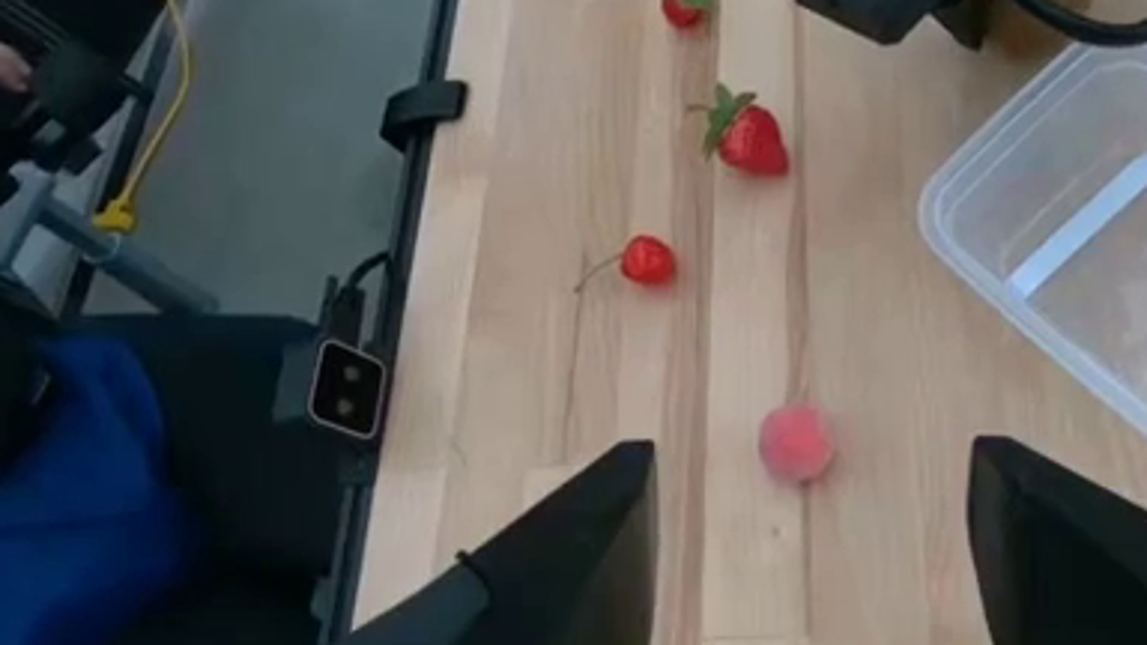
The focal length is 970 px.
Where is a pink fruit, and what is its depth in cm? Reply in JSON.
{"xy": [796, 437], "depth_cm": 39.4}
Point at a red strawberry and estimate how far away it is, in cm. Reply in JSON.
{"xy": [745, 129], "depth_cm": 45.6}
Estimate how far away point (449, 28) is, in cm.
61.4
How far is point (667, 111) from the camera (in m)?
0.516
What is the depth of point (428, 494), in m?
0.480
